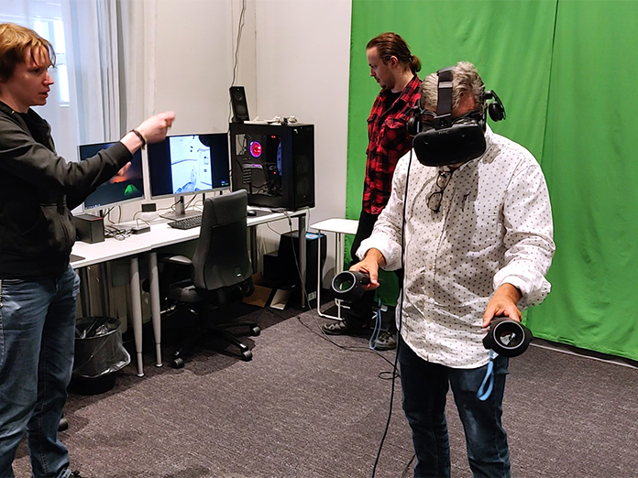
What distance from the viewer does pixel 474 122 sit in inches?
53.6

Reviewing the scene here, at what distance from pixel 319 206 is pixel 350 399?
1868 millimetres

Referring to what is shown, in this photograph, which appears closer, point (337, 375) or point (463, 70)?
point (463, 70)

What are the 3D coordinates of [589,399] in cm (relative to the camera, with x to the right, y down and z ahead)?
(130, 77, 283)

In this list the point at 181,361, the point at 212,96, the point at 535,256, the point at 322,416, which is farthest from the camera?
the point at 212,96

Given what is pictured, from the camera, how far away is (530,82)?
3283 mm

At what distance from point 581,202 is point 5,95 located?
2803 millimetres

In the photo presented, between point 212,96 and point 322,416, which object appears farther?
point 212,96

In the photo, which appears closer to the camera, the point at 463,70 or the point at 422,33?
the point at 463,70

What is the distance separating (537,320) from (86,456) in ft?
8.19

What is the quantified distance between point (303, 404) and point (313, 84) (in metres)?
2.39

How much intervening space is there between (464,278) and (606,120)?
6.97 feet

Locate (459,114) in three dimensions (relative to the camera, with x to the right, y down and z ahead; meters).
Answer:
(0.33, -0.29, 1.39)

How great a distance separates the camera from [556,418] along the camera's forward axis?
8.68ft

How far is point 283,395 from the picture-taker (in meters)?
2.84

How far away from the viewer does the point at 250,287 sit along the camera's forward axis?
3.46m

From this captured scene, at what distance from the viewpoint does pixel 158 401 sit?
2761 millimetres

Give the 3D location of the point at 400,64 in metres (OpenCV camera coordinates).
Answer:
(0.41, -0.88, 2.95)

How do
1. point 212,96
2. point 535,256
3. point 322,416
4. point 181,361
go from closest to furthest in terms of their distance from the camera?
point 535,256 < point 322,416 < point 181,361 < point 212,96

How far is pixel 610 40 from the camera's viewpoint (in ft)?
9.94

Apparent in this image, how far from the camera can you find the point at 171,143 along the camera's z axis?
11.2ft

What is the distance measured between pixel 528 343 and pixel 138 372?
7.78ft

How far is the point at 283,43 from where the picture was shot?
4.30 m
